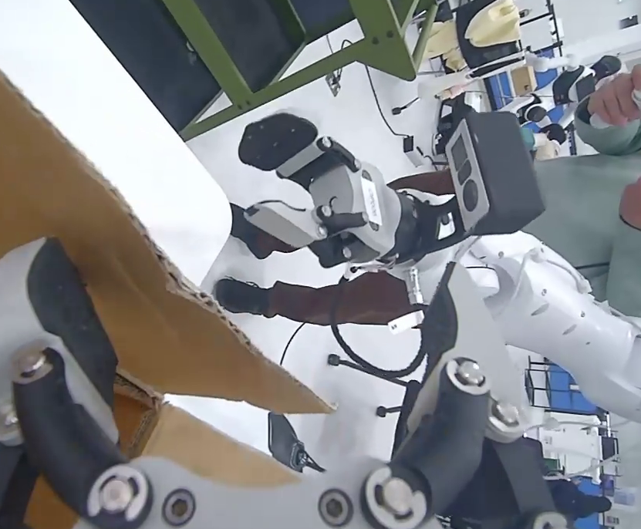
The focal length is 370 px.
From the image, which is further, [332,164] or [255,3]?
[255,3]

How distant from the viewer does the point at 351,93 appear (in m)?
2.27

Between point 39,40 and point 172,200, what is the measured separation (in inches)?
7.86

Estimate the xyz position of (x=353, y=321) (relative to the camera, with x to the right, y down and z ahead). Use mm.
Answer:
(92, 160, 1083)

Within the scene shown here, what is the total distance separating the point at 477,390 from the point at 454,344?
0.050 ft

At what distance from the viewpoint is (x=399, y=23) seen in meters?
0.63

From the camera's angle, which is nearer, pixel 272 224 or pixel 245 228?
pixel 272 224

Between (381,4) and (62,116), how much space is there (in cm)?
50.3

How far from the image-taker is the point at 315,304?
1149 mm

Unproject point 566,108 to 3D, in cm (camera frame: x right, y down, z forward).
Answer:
(207.7, -132.1, 329.7)

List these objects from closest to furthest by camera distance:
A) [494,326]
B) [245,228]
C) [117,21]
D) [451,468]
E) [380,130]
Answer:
[451,468] < [494,326] < [117,21] < [245,228] < [380,130]

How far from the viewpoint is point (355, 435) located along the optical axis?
75.46 inches

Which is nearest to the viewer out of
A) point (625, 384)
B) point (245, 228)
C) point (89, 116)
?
point (89, 116)

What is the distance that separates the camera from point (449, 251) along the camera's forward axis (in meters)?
0.32

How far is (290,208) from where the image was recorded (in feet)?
0.77

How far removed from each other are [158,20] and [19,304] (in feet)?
3.84

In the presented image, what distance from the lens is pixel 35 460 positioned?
5.9 cm

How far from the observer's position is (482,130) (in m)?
0.22

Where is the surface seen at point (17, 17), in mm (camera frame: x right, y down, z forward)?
(-269, -223, 272)

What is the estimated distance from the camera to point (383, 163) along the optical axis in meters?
2.52

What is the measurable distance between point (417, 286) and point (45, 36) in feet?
1.35

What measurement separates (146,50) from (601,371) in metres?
1.14

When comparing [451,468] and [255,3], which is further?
[255,3]
